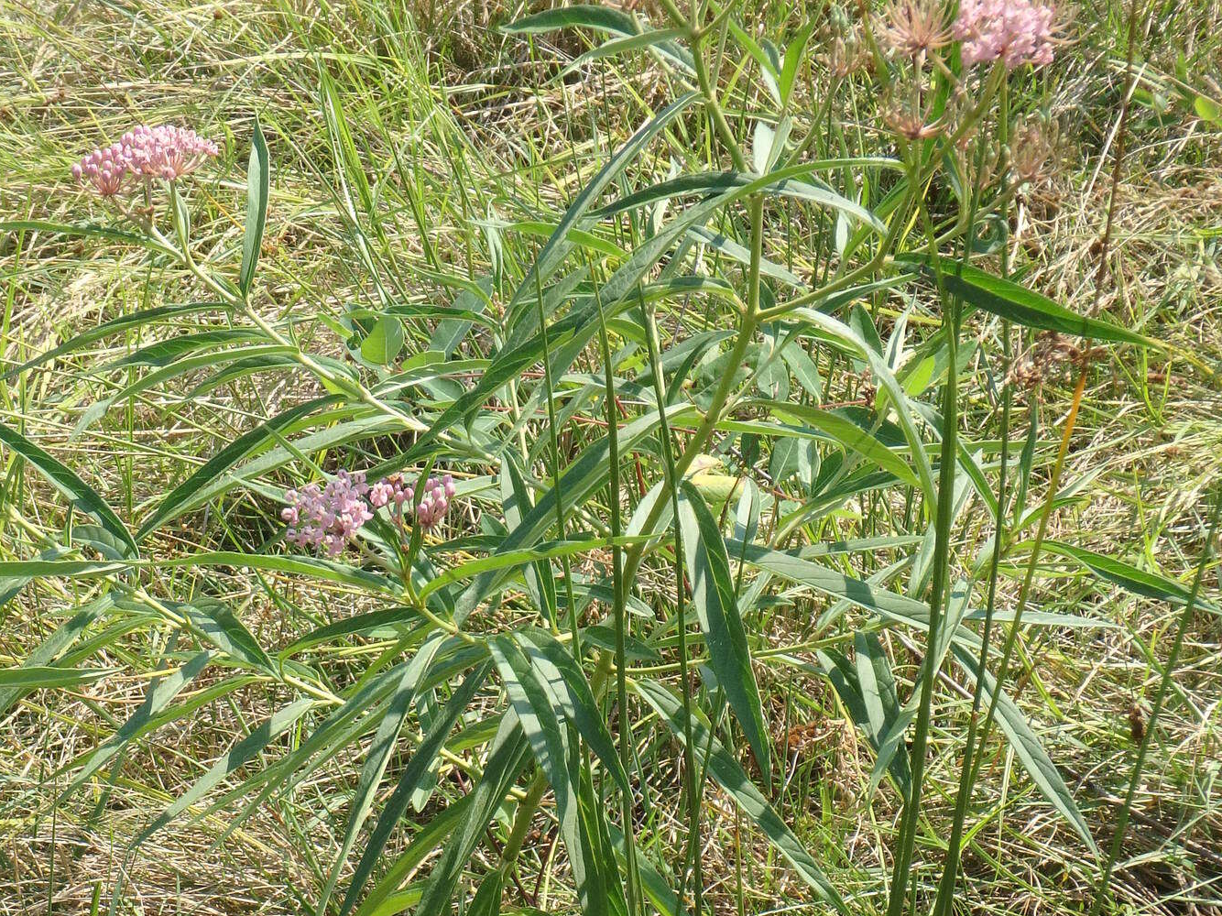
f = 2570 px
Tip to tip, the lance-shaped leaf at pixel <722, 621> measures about 10.0 cm.
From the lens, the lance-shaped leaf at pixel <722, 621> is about 84.7 cm away.
